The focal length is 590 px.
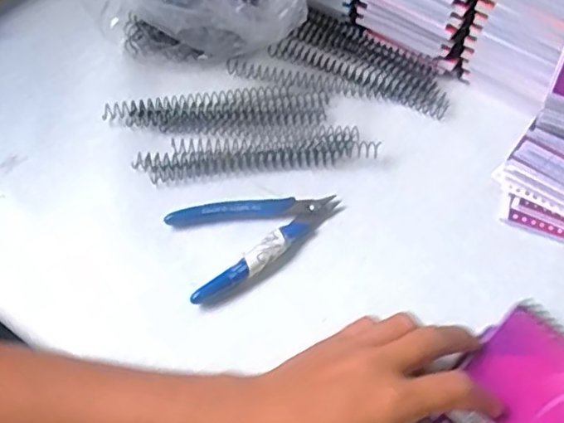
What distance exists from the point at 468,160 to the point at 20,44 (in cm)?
38.8

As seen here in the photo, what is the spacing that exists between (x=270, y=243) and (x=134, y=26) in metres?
0.23

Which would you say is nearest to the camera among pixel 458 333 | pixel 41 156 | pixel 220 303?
pixel 458 333

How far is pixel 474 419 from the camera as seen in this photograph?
343mm

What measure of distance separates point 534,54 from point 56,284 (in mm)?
390

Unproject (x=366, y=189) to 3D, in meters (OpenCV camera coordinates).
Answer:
(0.063, -0.016, 0.442)

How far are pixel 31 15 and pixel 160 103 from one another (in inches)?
6.86

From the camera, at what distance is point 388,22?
509 millimetres

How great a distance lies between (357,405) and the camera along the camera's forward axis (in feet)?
0.98

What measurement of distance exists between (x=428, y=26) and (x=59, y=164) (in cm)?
31.0

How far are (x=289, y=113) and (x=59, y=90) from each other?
7.38 inches

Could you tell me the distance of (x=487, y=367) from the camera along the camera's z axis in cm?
35.3

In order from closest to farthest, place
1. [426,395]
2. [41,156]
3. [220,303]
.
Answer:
[426,395] < [220,303] < [41,156]

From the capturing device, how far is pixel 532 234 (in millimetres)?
425

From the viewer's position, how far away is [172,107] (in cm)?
46.2

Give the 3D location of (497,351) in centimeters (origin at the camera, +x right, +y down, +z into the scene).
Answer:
(13.1, 8.5, 35.9)

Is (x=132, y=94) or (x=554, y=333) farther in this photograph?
(x=132, y=94)

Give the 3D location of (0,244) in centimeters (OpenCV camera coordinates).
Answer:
(-19.2, 2.2, 40.2)

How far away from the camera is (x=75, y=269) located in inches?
15.52

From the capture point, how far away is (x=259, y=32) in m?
0.46

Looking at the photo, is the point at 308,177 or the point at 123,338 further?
the point at 308,177

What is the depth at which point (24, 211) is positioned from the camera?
41.8cm

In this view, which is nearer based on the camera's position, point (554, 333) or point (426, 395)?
point (426, 395)
